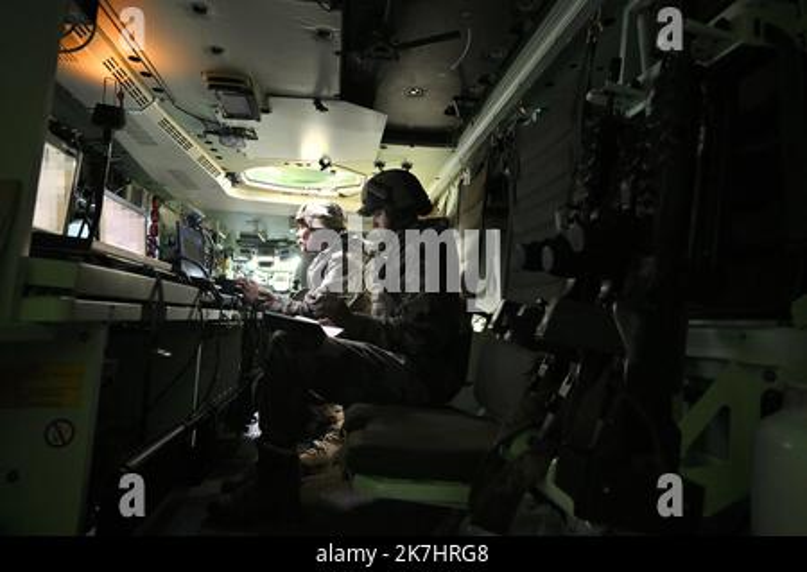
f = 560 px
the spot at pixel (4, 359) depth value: 131 cm.
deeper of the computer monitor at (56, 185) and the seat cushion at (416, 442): The computer monitor.
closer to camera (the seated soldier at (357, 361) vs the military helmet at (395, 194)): The seated soldier.
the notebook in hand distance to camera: 179 cm.
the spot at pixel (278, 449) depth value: 185 cm.
